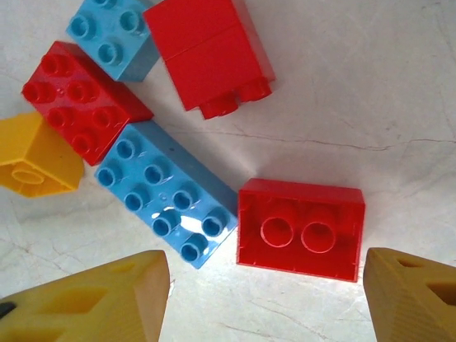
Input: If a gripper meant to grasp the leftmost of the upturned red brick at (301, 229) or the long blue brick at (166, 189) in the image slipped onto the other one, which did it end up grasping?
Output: the upturned red brick
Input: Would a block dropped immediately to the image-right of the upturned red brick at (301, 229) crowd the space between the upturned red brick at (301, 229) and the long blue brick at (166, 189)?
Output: no
